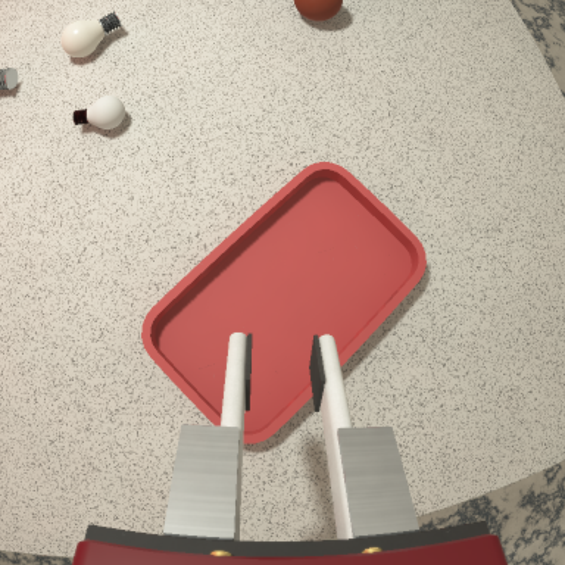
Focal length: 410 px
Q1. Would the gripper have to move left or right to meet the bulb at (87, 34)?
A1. left

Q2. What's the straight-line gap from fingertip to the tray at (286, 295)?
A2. 10.4 centimeters

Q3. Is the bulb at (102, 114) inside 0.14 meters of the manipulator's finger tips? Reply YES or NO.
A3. NO

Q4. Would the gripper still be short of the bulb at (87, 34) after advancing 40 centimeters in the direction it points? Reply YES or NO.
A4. NO

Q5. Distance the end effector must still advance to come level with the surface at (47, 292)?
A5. 9.7 centimeters

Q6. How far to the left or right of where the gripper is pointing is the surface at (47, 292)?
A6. left: 15.9 centimeters

